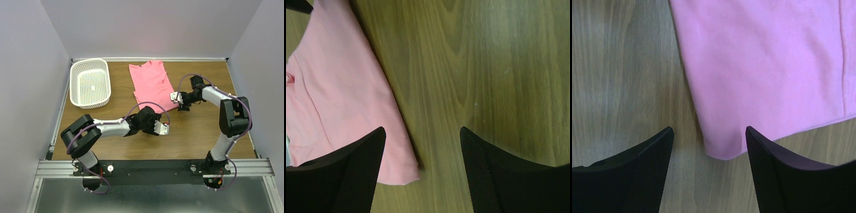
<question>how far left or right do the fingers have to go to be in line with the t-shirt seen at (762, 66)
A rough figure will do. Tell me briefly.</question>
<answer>Looks like 6cm to the right.</answer>
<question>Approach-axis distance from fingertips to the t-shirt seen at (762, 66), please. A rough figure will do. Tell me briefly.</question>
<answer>7cm more.</answer>
